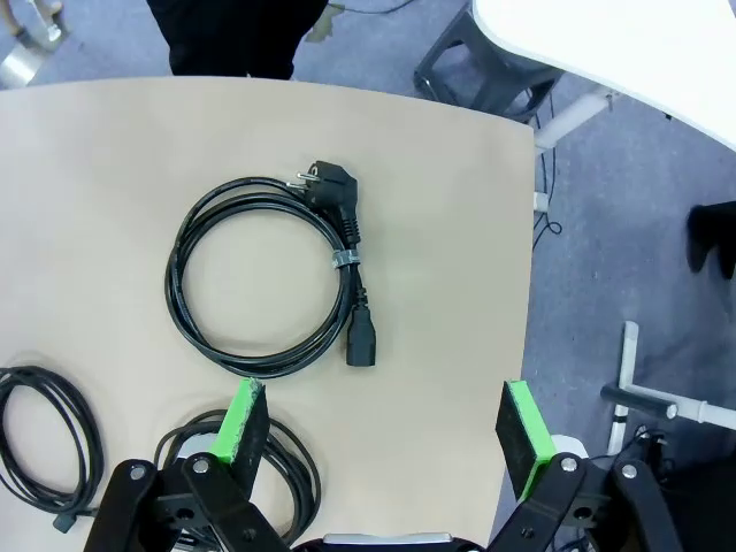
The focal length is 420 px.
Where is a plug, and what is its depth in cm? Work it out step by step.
Pixel: (361, 332)
Opposite edges: (361, 288), (361, 366)
Span in pixels = 366 − 288 = 78 px
True span ≈ 6.1 cm
Depth = focal length × true span / span in pixels = 420 × 6.1 / 78 = 32.8 cm
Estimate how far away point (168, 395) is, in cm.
31.2
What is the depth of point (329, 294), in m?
0.330
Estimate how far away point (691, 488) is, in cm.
105.0
